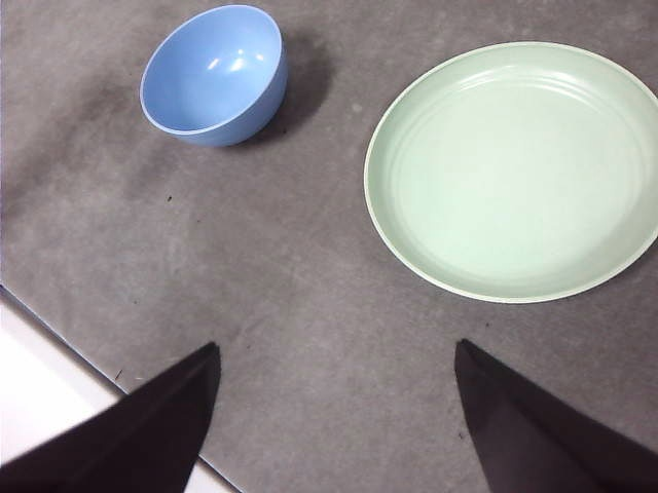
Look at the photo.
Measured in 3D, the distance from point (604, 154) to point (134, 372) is 15.0 inches.
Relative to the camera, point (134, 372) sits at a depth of 14.5 inches.
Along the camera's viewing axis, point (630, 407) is 10.4 inches out.
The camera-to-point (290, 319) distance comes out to 13.6 inches.
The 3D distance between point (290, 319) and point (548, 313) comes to 7.0 inches.
